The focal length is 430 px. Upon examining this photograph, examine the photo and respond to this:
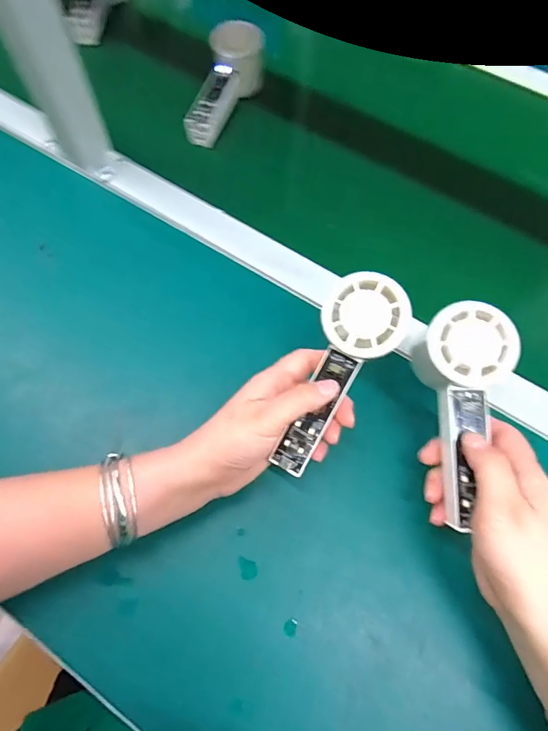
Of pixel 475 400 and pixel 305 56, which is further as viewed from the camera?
pixel 305 56

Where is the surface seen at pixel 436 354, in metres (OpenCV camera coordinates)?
(0.110, -0.007, 0.288)

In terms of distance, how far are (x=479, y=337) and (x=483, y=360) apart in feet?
0.052

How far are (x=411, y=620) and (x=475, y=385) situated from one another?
17.9cm

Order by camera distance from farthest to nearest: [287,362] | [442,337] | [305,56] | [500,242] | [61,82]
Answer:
[305,56] > [500,242] > [61,82] > [287,362] > [442,337]

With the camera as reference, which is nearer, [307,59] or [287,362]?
[287,362]

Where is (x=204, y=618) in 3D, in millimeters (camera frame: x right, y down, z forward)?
(-51, 186, 314)

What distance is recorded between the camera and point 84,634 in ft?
0.987

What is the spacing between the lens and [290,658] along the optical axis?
11.96 inches

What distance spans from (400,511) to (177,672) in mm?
198

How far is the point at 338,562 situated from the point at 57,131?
50.2cm

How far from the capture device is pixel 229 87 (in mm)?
507

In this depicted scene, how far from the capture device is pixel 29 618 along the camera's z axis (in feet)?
0.975

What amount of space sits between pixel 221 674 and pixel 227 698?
0.56 inches

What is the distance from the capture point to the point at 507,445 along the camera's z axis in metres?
0.285

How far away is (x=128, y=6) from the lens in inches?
26.21

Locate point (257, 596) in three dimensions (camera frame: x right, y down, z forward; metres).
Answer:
(-0.012, 0.173, 0.319)

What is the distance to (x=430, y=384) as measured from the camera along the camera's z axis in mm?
329

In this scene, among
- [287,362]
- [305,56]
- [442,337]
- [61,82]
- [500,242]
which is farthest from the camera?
[305,56]

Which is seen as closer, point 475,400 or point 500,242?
point 475,400

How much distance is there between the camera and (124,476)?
291 millimetres

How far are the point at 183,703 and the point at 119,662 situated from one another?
0.052m

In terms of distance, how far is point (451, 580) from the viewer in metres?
0.317
